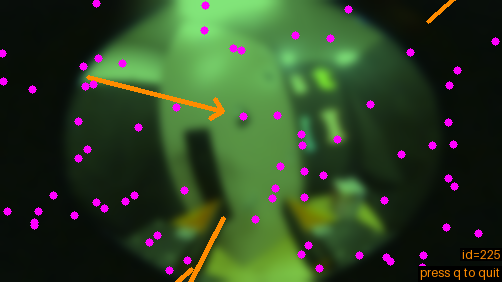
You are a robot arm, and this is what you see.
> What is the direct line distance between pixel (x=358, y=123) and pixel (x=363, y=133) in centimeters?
It's about 11.2 cm.
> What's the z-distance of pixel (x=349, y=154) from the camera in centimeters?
Around 83.8 cm.
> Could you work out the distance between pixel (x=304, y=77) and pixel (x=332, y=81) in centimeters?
Approximately 26.8 cm.
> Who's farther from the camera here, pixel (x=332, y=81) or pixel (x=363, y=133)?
Pixel (x=332, y=81) lies farther out.
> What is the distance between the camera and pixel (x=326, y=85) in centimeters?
88.2 cm, roughly.
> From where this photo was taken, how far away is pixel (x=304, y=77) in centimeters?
Maybe 93.9 cm.
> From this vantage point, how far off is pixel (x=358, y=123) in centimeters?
Pixel (x=358, y=123) sits about 78.0 cm away.
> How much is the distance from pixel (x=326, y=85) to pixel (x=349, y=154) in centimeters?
70.5 cm or so.
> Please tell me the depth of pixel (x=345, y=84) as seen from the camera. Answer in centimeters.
81.1 cm from the camera.
